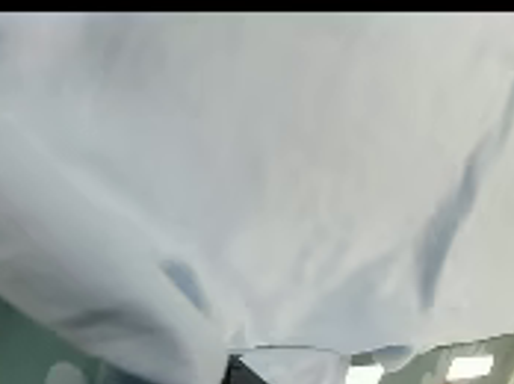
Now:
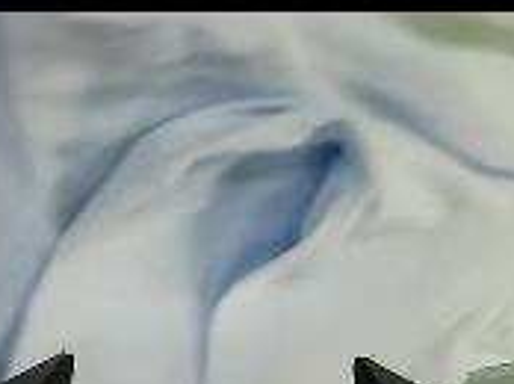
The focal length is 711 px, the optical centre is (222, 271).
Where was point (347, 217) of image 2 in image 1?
out of view
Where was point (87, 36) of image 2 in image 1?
out of view
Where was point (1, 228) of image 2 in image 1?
out of view
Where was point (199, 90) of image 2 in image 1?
out of view
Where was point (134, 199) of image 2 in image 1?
out of view
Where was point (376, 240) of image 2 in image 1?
out of view
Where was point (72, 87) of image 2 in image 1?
out of view
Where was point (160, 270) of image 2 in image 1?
out of view
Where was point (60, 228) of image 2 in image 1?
out of view
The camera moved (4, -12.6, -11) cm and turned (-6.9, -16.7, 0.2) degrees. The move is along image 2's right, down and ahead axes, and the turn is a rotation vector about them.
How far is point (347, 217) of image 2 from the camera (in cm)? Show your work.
Same point in image 1: out of view, so can't triangulate
Depth ≈ 28.1 cm
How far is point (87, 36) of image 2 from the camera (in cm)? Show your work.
Same point in image 1: out of view, so can't triangulate
Depth ≈ 19.1 cm
